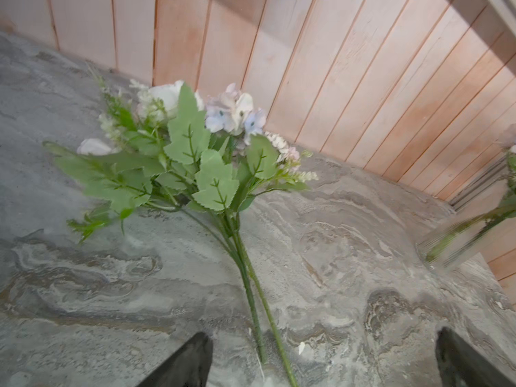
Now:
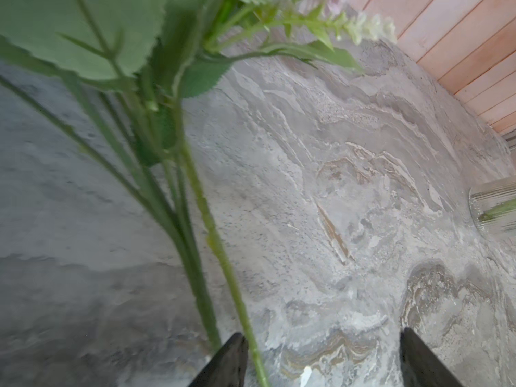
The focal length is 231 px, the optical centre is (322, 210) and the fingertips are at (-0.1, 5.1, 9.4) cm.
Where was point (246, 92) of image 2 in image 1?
[259, 205]
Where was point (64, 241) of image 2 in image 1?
[192, 273]
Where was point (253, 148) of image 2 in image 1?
[264, 230]
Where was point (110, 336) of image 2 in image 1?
[209, 313]
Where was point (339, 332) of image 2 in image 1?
[320, 325]
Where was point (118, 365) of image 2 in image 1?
[212, 325]
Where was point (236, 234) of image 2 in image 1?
[259, 271]
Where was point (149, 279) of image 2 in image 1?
[223, 290]
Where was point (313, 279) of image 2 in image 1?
[301, 295]
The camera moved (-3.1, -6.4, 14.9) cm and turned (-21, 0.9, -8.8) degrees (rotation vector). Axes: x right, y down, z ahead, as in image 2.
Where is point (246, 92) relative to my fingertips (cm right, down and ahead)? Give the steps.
In image 1: (259, 205)
Lens distortion: small, but non-square pixels can throw off triangulation
Depth by eye ≈ 17.4 cm
Right of the camera ≈ -5.7 cm
Down from the camera ≈ -8.3 cm
Offset = (right, down, depth) - fingertips = (-5.7, -8.3, 17.4) - (-0.1, 5.1, 9.4) = (-5.6, -13.4, 8.0) cm
Is that point where the fingertips would close? no
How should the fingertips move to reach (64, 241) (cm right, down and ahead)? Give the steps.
In image 1: (192, 273)
Lens distortion: small
Corrected for the turn = (192, 273) rotated by (21, -0.9, 8.8) degrees = (188, 167)
Disparity in x = 188 - 64 = 124 px
Pixels from centre = 188 - 322 = -134 px
Depth = (focal length × move right - pixels from centre × move ahead) / disparity = (231 × (-3.1) - (-134) × 14.9) / 124 = (-716.1 - (-1996.6)) / 124 = 1280.5 / 124 = 10.3 cm
Right of the camera = (x - centre x) × depth / focal length = (64 - 322) × 10.3 / 231 = -11.5 cm
Down from the camera = (y - centre y) × depth / focal length = (241 - 210) × 10.3 / 231 = 1.4 cm
Offset = (right, down, depth) - fingertips = (-11.5, 1.4, 10.3) - (-0.1, 5.1, 9.4) = (-11.4, -3.7, 0.9) cm
Is that point where the fingertips would close? no
